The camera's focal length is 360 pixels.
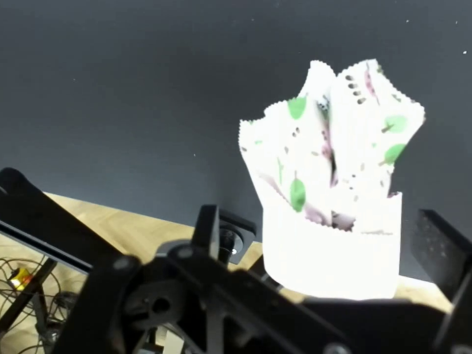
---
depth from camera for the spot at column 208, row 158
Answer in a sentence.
The z-distance from the camera to the spot at column 208, row 158 is 47.8 cm.
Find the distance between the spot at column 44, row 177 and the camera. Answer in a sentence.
The camera is separated from the spot at column 44, row 177 by 53.8 cm.
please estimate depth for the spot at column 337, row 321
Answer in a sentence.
The scene depth at the spot at column 337, row 321 is 8.7 cm.
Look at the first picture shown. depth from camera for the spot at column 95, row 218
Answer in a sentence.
The camera sees the spot at column 95, row 218 at a depth of 164.6 cm.
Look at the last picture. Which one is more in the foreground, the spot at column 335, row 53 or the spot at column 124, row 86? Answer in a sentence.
Of the spot at column 335, row 53 and the spot at column 124, row 86, nearest the camera position is the spot at column 335, row 53.
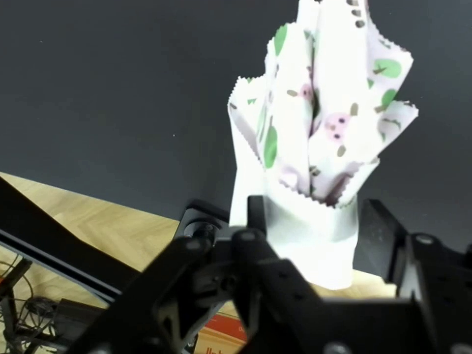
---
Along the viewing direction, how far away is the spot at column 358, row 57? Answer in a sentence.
The distance from the camera to the spot at column 358, row 57 is 13.9 cm.
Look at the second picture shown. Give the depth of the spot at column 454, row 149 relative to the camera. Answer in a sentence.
The spot at column 454, row 149 is at a depth of 39.1 cm.
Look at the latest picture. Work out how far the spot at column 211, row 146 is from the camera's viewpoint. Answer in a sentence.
The z-distance from the camera to the spot at column 211, row 146 is 43.4 cm.
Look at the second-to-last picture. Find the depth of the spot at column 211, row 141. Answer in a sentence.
The spot at column 211, row 141 lies at roughly 46.2 cm from the camera.
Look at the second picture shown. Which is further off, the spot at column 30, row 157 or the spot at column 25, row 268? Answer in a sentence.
Between the spot at column 30, row 157 and the spot at column 25, row 268, the one lying at greater depth is the spot at column 25, row 268.
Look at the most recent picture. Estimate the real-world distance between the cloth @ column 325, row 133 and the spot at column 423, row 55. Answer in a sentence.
Taking depth into account, the cloth @ column 325, row 133 and the spot at column 423, row 55 are 26.7 cm apart.
